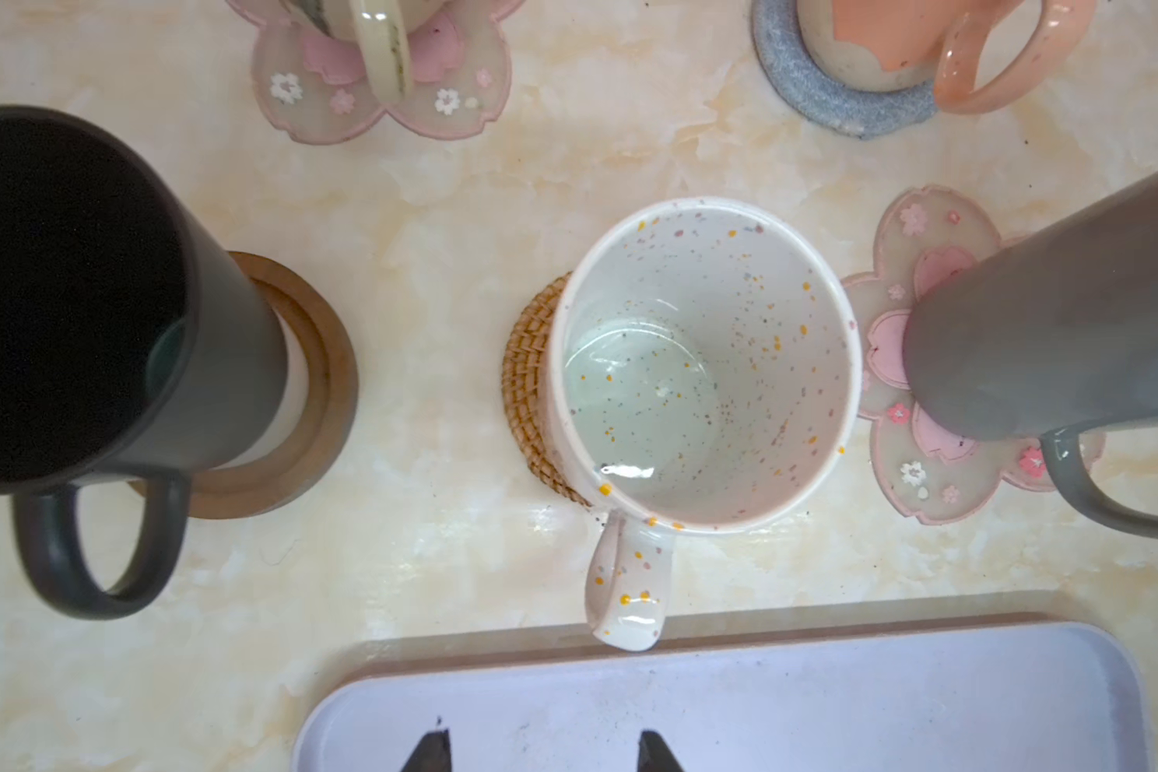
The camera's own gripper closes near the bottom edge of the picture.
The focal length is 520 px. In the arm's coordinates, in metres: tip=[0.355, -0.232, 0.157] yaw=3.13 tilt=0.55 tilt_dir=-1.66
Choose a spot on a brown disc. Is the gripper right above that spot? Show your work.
Brown disc: at (324, 387)
Where the gripper would land: (519, 606)
Offset right in the image ≈ -0.086 m
Offset up in the image ≈ 0.092 m
Image right, in the arm's axes = (cos(yaw), sin(yaw)) = (cos(3.13), sin(3.13)) = (-1.000, 0.012)
Image up, in the arm's axes = (-sin(yaw), cos(yaw)) = (-0.012, -1.000)
Move = offset right × image right + offset up × image up = -0.086 × (-1.000, 0.012) + 0.092 × (-0.012, -1.000) = (0.085, -0.093) m
New position = tip + move = (0.355, -0.232) + (0.085, -0.093) = (0.440, -0.325) m
Length of the move = √(0.085² + (-0.093)²) = 0.126 m
Lined up (within 0.02 m)? 0.126 ≥ 0.02, so no
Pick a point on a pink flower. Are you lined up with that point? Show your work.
Pink flower: at (889, 452)
Where the gripper would land: (519, 606)
Offset right in the image ≈ 0.179 m
Offset up in the image ≈ 0.067 m
Image right, in the arm's axes = (cos(yaw), sin(yaw)) = (cos(3.13), sin(3.13)) = (-1.000, 0.012)
Image up, in the arm's axes = (-sin(yaw), cos(yaw)) = (-0.012, -1.000)
Move = offset right × image right + offset up × image up = 0.179 × (-1.000, 0.012) + 0.067 × (-0.012, -1.000) = (-0.180, -0.065) m
New position = tip + move = (0.355, -0.232) + (-0.180, -0.065) = (0.175, -0.297) m
Length of the move = √((-0.180)² + (-0.065)²) = 0.191 m
Lined up (within 0.02 m)? 0.191 ≥ 0.02, so no
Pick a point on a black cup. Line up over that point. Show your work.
Black cup: at (8, 298)
Where the gripper would land: (519, 606)
Offset right in the image ≈ -0.160 m
Offset up in the image ≈ 0.103 m
Image right, in the arm's axes = (cos(yaw), sin(yaw)) = (cos(3.13), sin(3.13)) = (-1.000, 0.012)
Image up, in the arm's axes = (-sin(yaw), cos(yaw)) = (-0.012, -1.000)
Move = offset right × image right + offset up × image up = -0.160 × (-1.000, 0.012) + 0.103 × (-0.012, -1.000) = (0.159, -0.105) m
New position = tip + move = (0.355, -0.232) + (0.159, -0.105) = (0.514, -0.337) m
Length of the move = √(0.159² + (-0.105)²) = 0.191 m
Lined up before the move (within 0.02 m)? 0.191 ≥ 0.02, so no
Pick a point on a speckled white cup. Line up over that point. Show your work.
Speckled white cup: at (695, 364)
Where the gripper would land: (519, 606)
Offset right in the image ≈ 0.079 m
Offset up in the image ≈ 0.102 m
Image right, in the arm's axes = (cos(yaw), sin(yaw)) = (cos(3.13), sin(3.13)) = (-1.000, 0.012)
Image up, in the arm's axes = (-sin(yaw), cos(yaw)) = (-0.012, -1.000)
Move = offset right × image right + offset up × image up = 0.079 × (-1.000, 0.012) + 0.102 × (-0.012, -1.000) = (-0.080, -0.101) m
New position = tip + move = (0.355, -0.232) + (-0.080, -0.101) = (0.275, -0.333) m
Length of the move = √((-0.080)² + (-0.101)²) = 0.129 m
Lined up before the move (within 0.02 m)? 0.129 ≥ 0.02, so no
